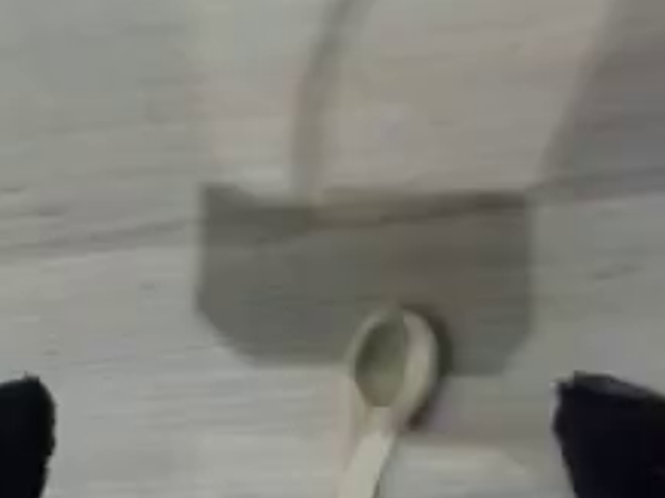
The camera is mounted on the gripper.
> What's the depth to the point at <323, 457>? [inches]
About 12.9in.
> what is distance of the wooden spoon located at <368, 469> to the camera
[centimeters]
32.3cm from the camera.
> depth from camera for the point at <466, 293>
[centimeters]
Close to 31.0cm.
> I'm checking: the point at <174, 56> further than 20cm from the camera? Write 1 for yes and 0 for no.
1
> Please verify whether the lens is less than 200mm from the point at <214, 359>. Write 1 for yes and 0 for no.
0
